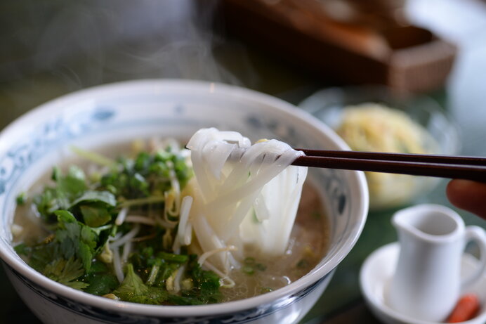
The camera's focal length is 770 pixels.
Q: Is the width of the rice noodle at (242, 195) above 100 millimetres? Yes or no?
A: No.
Q: Does the red chili pepper measure wider than 24 millimetres across? Yes or no?
A: No.
